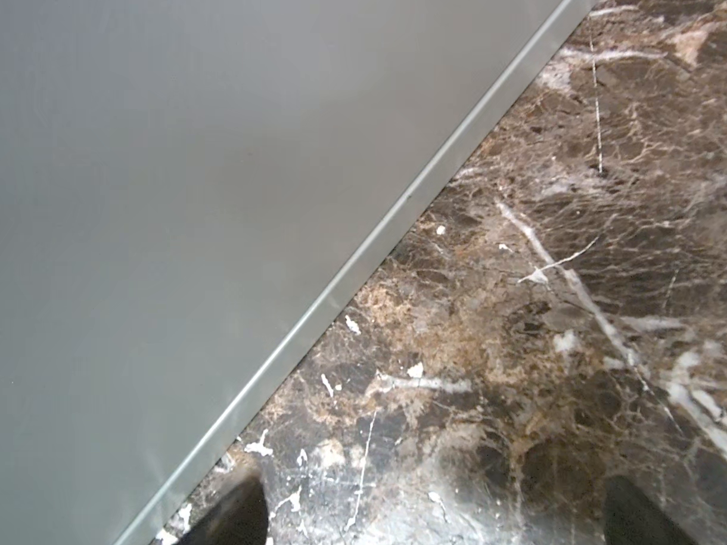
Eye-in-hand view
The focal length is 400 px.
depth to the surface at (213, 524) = 8.3 cm.
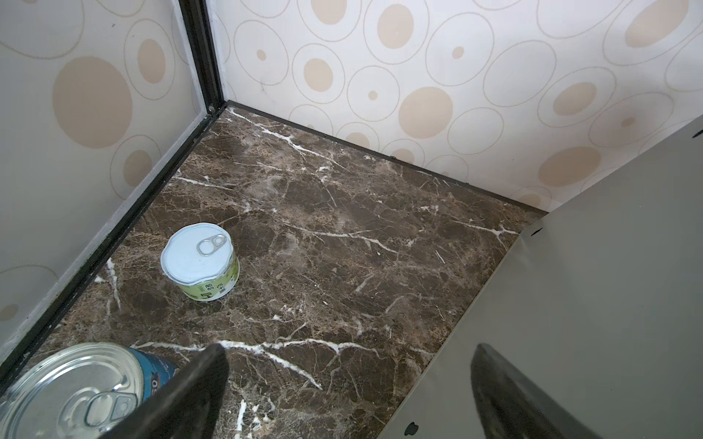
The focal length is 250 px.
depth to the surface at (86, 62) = 29.3 cm.
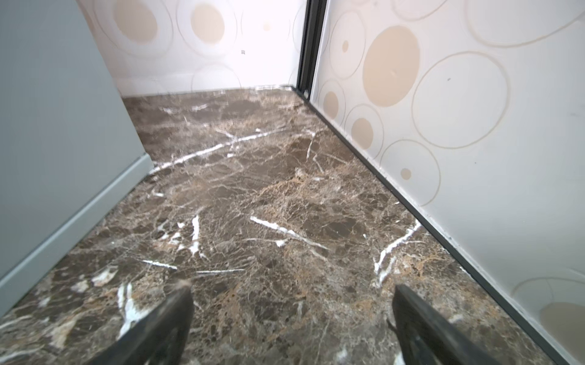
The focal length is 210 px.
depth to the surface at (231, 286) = 17.0 cm.
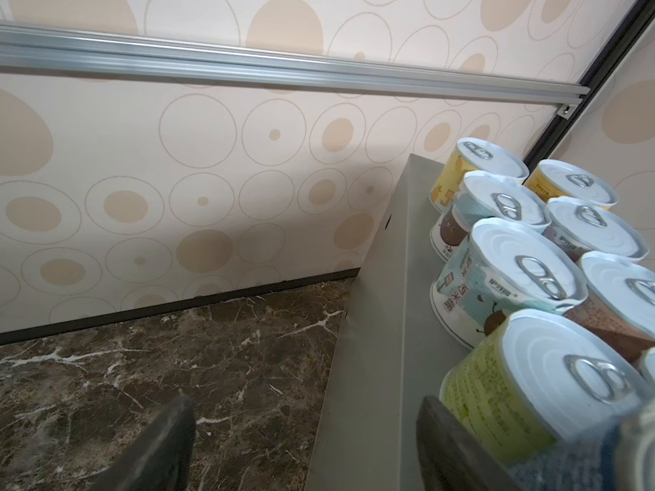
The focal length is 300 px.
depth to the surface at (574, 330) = 17.0 cm.
